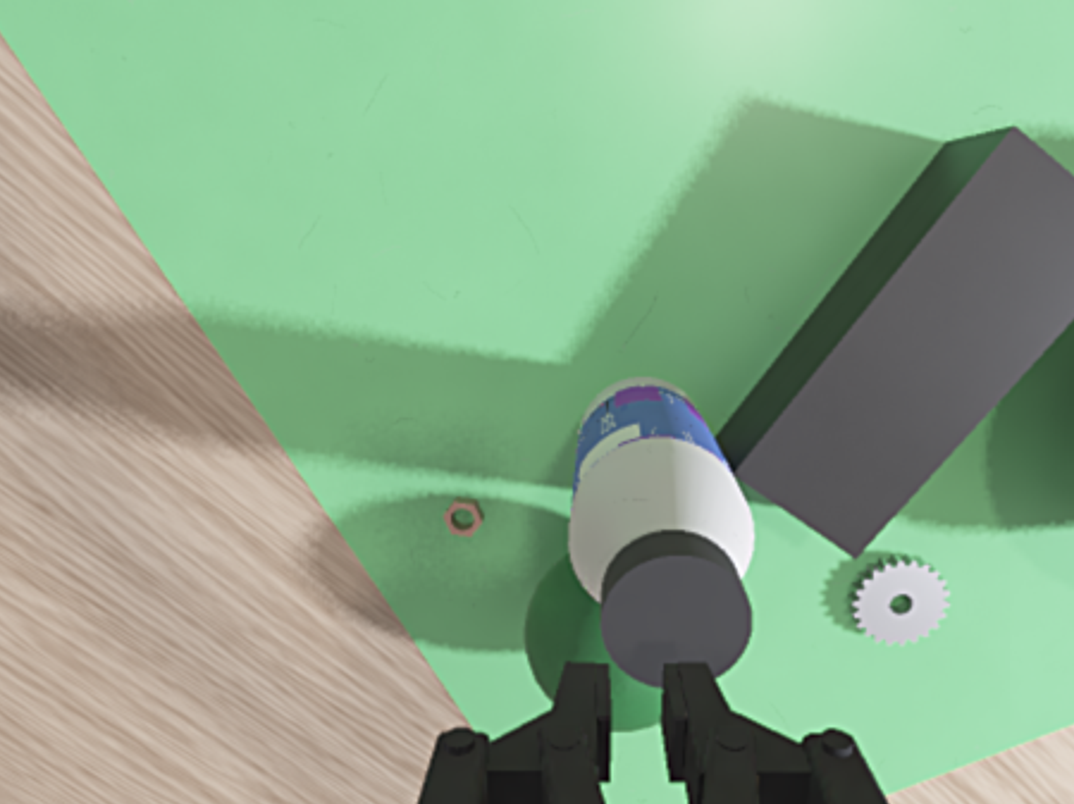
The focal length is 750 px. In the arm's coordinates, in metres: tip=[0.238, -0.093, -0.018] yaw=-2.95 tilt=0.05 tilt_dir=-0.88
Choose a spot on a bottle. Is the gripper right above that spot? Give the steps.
Bottle: pixel (659, 533)
Where the gripper would land: (631, 643)
Error right in the image ≈ 0.006 m
Error up in the image ≈ 0.019 m
Image right, in the arm's axes = (cos(yaw), sin(yaw)) = (cos(-2.95), sin(-2.95)) = (-0.982, -0.190)
Image up, in the arm's axes = (-sin(yaw), cos(yaw)) = (0.190, -0.982)
Move = error right × image right + error up × image up = 0.006 × (-0.982, -0.190) + 0.019 × (0.190, -0.982) = (-0.002, -0.020) m
New position = tip + move = (0.238, -0.093) + (-0.002, -0.020) = (0.236, -0.113) m
Length of the move = √((-0.002)² + (-0.020)²) = 0.02010 m
Lined up (within 0.02 m)? 0.02010 ≥ 0.02, so no
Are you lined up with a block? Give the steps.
Block: pixel (924, 335)
Where the gripper would land: (631, 643)
Error right in the image ≈ 0.088 m
Error up in the image ≈ 0.049 m
Image right, in the arm's axes = (cos(yaw), sin(yaw)) = (cos(-2.95), sin(-2.95)) = (-0.982, -0.190)
Image up, in the arm's axes = (-sin(yaw), cos(yaw)) = (0.190, -0.982)
Move = error right × image right + error up × image up = 0.088 × (-0.982, -0.190) + 0.049 × (0.190, -0.982) = (-0.077, -0.065) m
New position = tip + move = (0.238, -0.093) + (-0.077, -0.065) = (0.161, -0.158) m
Length of the move = √((-0.077)² + (-0.065)²) = 0.101 m
Lined up (within 0.02 m)? 0.101 ≥ 0.02, so no
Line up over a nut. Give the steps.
Nut: pixel (459, 526)
Where the gripper would land: (631, 643)
Error right in the image ≈ -0.059 m
Error up in the image ≈ -0.030 m (measured parallel to the ground, though from here the point appears above the landing spot)
Image right, in the arm's axes = (cos(yaw), sin(yaw)) = (cos(-2.95), sin(-2.95)) = (-0.982, -0.190)
Image up, in the arm's axes = (-sin(yaw), cos(yaw)) = (0.190, -0.982)
Move = error right × image right + error up × image up = -0.059 × (-0.982, -0.190) + (-0.030) × (0.190, -0.982) = (0.052, 0.041) m
New position = tip + move = (0.238, -0.093) + (0.052, 0.041) = (0.290, -0.052) m
Length of the move = √(0.052² + 0.041²) = 0.066 m
Already lined up (within 0.02 m)? 0.066 ≥ 0.02, so no
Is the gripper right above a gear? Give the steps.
Gear: pixel (905, 614)
Where the gripper would land: (631, 643)
Error right in the image ≈ 0.112 m
Error up in the image ≈ -0.062 m (measured parallel to the ground, though from here the point appears above the landing spot)
Image right, in the arm's axes = (cos(yaw), sin(yaw)) = (cos(-2.95), sin(-2.95)) = (-0.982, -0.190)
Image up, in the arm's axes = (-sin(yaw), cos(yaw)) = (0.190, -0.982)
Move = error right × image right + error up × image up = 0.112 × (-0.982, -0.190) + (-0.062) × (0.190, -0.982) = (-0.122, 0.040) m
New position = tip + move = (0.238, -0.093) + (-0.122, 0.040) = (0.116, -0.053) m
Length of the move = √((-0.122)² + 0.040²) = 0.128 m
Lined up (within 0.02 m)? 0.128 ≥ 0.02, so no
